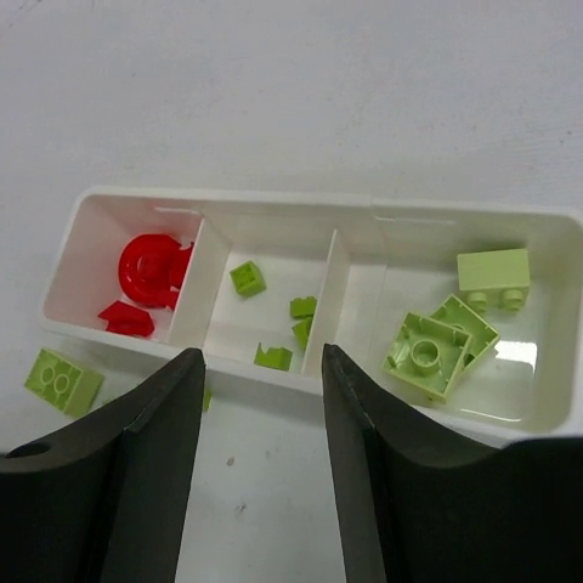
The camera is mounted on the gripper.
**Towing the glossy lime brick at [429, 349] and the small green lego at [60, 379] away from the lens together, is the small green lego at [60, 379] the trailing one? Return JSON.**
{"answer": "no"}

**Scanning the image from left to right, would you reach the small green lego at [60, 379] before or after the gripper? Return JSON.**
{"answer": "before"}

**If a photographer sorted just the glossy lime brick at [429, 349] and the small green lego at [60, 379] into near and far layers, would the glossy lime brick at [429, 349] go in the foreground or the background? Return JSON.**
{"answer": "the foreground"}

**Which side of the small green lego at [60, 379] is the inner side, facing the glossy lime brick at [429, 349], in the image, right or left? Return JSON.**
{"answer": "right"}

